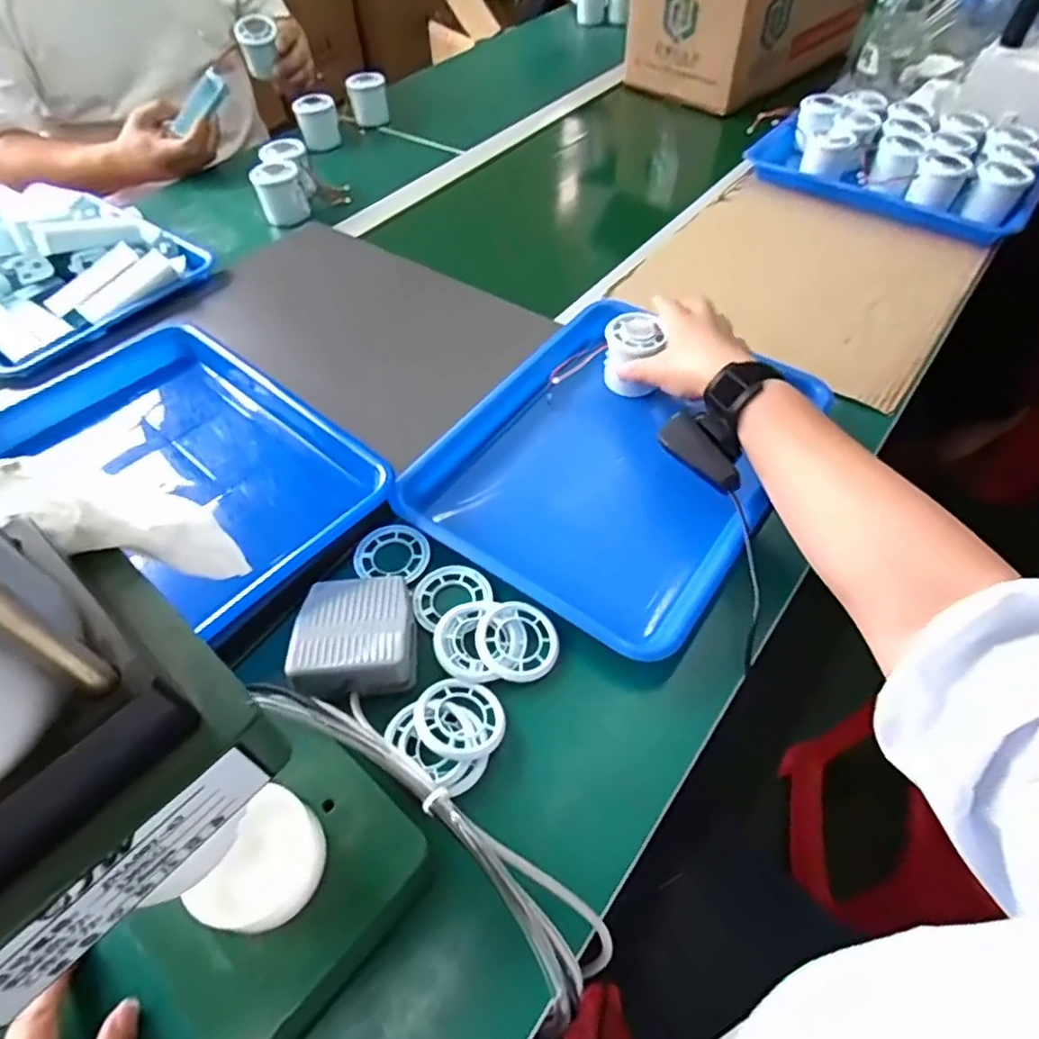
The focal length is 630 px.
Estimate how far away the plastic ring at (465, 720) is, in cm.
39.2
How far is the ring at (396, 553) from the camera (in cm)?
48.0
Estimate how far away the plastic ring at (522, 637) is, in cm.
42.7
